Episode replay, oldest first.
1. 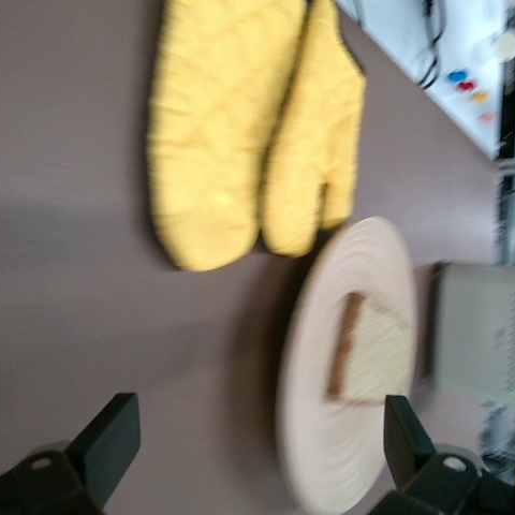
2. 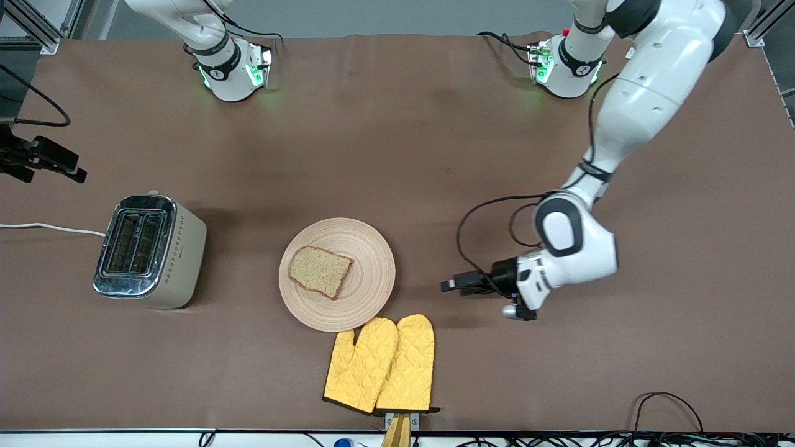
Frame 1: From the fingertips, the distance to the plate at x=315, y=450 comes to 28.5 centimeters.
